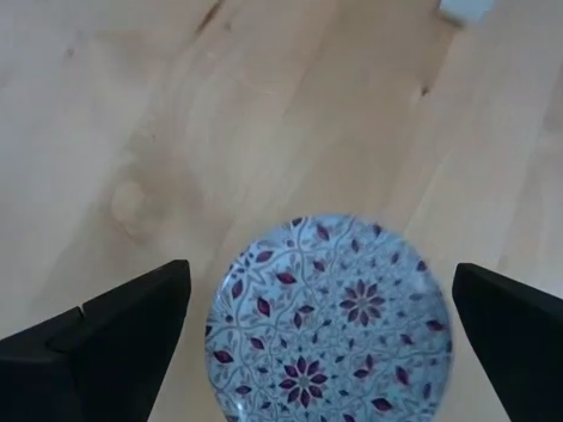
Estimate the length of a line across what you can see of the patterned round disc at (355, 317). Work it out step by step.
Physical size: about 6.0 cm
Endpoints: (208, 317), (448, 317)
Size in pixels = 448 - 208 = 240 px
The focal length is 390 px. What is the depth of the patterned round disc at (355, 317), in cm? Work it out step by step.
Depth = focal length * physical size / size in pixels = 390 * 6.0 / 240 = 9.8 cm
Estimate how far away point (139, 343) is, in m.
0.078
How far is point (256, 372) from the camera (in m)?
0.089
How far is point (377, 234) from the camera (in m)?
0.101
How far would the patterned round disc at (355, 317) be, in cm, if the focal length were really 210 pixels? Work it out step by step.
Depth = focal length * physical size / size in pixels = 210 * 6.0 / 240 = 5.2 cm
